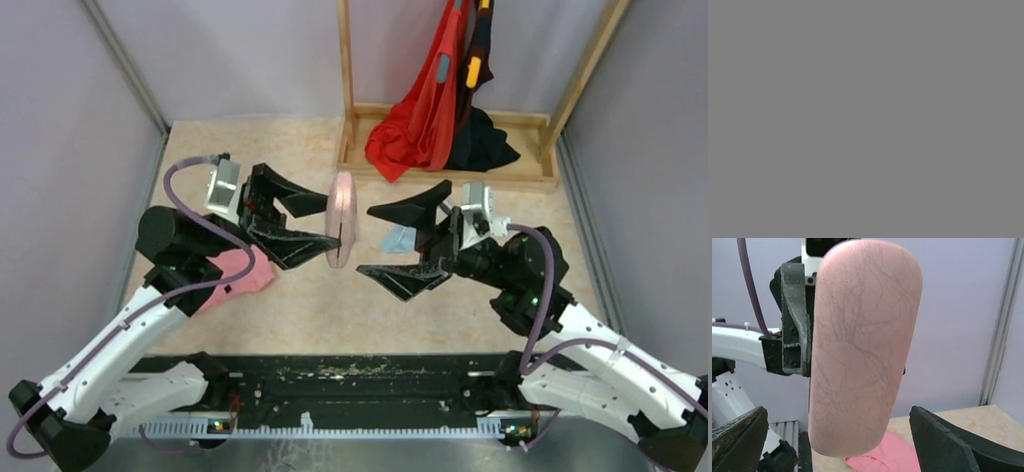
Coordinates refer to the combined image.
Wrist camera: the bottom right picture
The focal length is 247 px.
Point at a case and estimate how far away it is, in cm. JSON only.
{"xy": [862, 345], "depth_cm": 14.0}
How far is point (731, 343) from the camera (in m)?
0.41
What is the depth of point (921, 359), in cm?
86.1
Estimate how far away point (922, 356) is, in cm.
85.6
